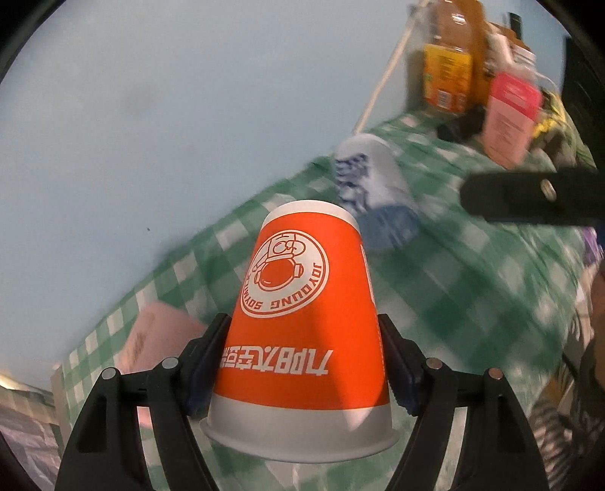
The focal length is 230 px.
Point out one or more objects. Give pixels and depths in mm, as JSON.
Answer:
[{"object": "green checked tablecloth", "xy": [473, 283], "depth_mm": 168}]

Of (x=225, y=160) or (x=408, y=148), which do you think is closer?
(x=225, y=160)

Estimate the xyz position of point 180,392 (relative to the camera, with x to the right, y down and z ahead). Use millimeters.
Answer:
(-40, 47, 60)

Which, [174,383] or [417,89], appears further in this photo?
[417,89]

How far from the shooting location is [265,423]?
2.14 inches

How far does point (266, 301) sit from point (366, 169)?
142 mm

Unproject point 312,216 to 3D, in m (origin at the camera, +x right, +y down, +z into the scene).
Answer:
(0.006, -0.018, 0.111)

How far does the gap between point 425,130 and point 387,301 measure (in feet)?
0.961

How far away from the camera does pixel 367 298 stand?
0.303 ft

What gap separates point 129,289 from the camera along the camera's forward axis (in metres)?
0.253

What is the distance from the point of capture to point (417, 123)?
1.025 ft

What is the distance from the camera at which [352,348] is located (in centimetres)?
7.2

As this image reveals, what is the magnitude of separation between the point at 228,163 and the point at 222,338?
0.695ft

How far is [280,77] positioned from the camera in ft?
0.660

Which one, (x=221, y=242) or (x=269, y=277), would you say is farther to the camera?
(x=221, y=242)

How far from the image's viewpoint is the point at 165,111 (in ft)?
0.524

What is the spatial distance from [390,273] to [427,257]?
4.2 centimetres

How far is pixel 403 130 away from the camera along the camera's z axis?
0.302 meters
